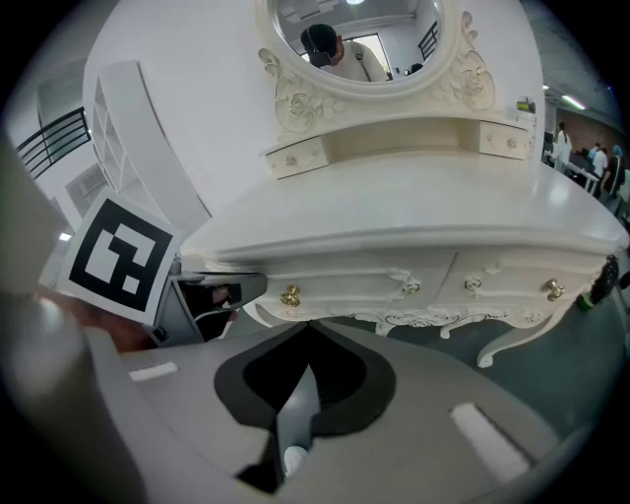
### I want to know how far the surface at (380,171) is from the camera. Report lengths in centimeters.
22.4 cm or so.

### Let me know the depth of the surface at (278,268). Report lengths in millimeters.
188 mm or so.

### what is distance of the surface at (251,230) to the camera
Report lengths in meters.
It's about 0.198 m away.

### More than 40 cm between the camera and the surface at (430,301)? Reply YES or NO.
NO

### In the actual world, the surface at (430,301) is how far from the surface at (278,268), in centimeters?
Somewhere around 22.3 cm.

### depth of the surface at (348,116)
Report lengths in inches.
Depth: 12.7 in.

